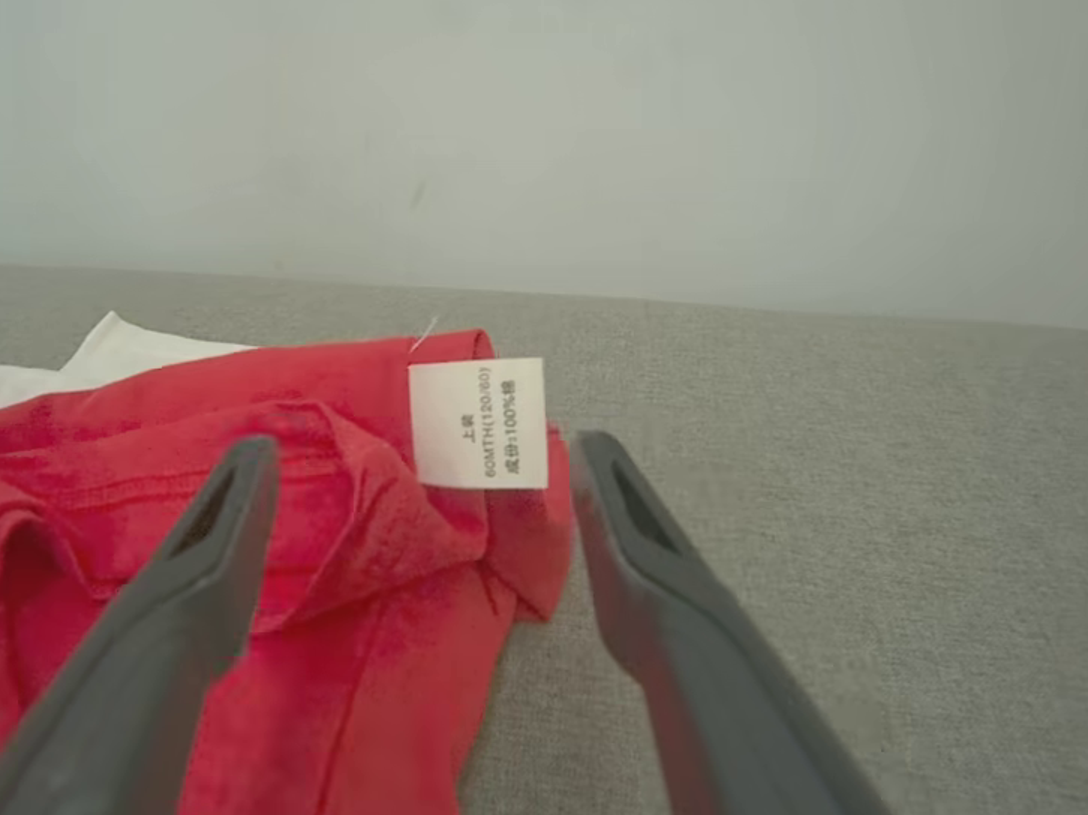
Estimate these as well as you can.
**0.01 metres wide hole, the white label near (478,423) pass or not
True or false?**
False.

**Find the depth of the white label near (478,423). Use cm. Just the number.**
15.9

